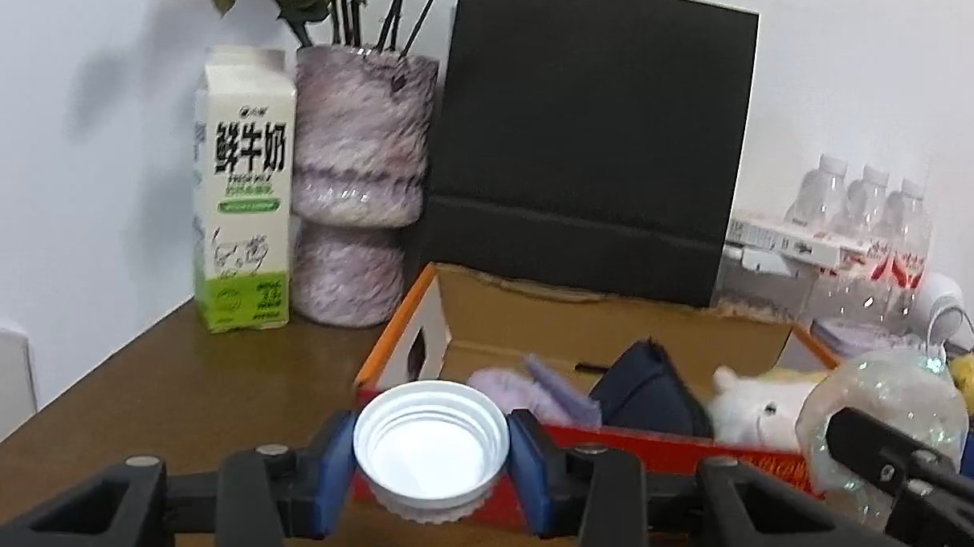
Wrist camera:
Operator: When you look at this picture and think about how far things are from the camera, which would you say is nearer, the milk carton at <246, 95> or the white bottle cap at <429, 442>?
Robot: white bottle cap
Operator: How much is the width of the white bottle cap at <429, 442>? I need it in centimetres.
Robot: 3.5
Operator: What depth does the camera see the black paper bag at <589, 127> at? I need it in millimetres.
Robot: 467
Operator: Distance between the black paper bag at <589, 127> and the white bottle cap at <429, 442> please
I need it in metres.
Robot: 0.388
